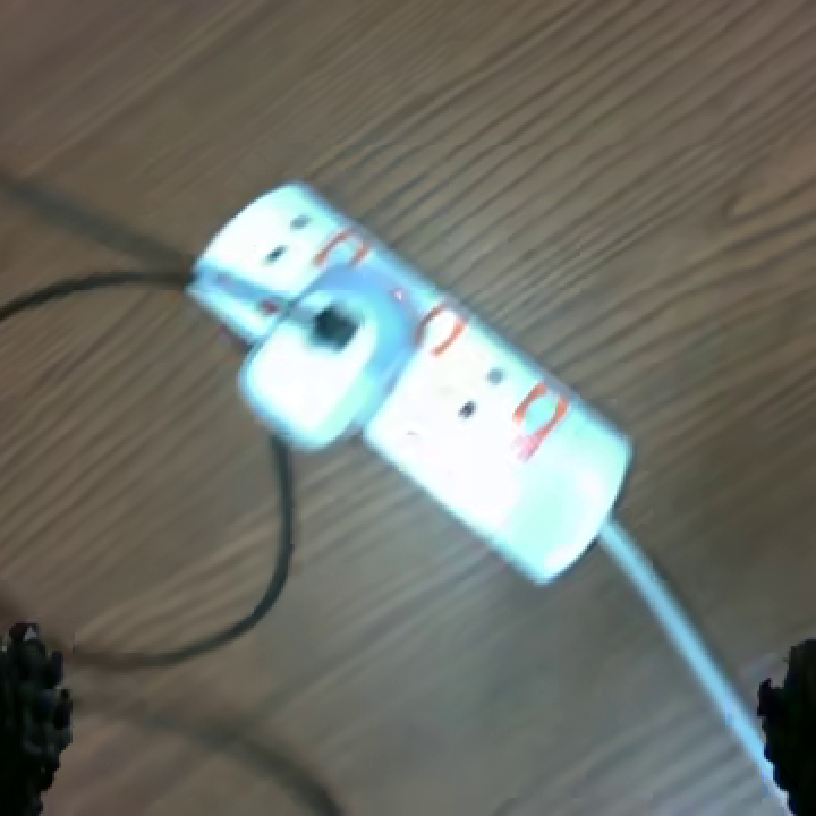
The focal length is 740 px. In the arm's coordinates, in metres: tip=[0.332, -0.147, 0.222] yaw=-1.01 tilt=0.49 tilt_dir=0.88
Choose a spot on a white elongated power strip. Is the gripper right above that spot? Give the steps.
White elongated power strip: at (427, 386)
Going straight down, the gripper lands at: (511, 508)
Gap right in the image ≈ -0.035 m
Gap up in the image ≈ 0.049 m
Image right, in the arm's axes = (cos(yaw), sin(yaw)) = (cos(-1.01), sin(-1.01)) = (0.532, -0.847)
Image up, in the arm's axes = (-sin(yaw), cos(yaw)) = (0.847, 0.532)
Move = gap right × image right + gap up × image up = -0.035 × (0.532, -0.847) + 0.049 × (0.847, 0.532) = (0.023, 0.056) m
New position = tip + move = (0.332, -0.147) + (0.023, 0.056) = (0.355, -0.091) m
Length of the move = √(0.023² + 0.056²) = 0.061 m
Lined up (within 0.02 m)? 0.061 ≥ 0.02, so no
